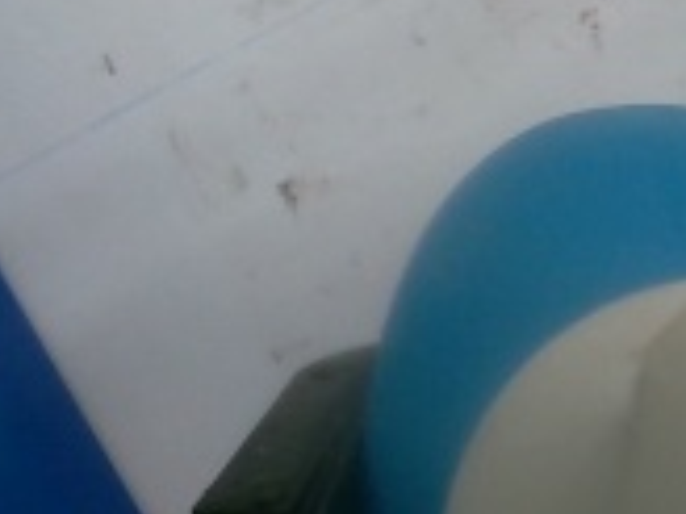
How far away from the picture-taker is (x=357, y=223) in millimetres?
244

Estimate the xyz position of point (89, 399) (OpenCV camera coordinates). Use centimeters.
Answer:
(-6.4, 3.8, 25.4)

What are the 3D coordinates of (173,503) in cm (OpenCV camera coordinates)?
(-4.3, 6.5, 24.7)

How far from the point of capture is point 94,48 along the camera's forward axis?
0.264 metres

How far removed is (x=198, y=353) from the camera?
0.250 metres

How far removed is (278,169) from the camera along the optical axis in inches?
9.85

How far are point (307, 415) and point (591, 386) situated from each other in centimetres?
3.8

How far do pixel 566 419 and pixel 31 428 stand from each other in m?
0.192

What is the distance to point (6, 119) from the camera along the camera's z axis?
0.875 feet

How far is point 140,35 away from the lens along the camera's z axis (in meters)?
0.262

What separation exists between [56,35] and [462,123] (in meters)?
0.109

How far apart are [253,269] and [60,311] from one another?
0.051m

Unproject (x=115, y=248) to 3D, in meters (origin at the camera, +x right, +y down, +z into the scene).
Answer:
(-0.057, -0.001, 0.257)

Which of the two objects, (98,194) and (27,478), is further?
(98,194)

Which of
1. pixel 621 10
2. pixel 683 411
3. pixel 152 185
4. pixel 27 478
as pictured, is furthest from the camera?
pixel 152 185

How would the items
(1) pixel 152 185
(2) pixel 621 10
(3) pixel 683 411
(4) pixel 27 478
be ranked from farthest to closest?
(1) pixel 152 185, (2) pixel 621 10, (4) pixel 27 478, (3) pixel 683 411

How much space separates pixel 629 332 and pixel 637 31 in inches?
7.75

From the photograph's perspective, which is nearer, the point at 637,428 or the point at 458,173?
the point at 637,428

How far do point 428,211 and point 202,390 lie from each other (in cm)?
7.5

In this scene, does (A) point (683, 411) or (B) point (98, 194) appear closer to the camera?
(A) point (683, 411)

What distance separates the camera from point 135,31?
0.859ft

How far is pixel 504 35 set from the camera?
24.1 cm

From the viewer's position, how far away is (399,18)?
24.8 cm
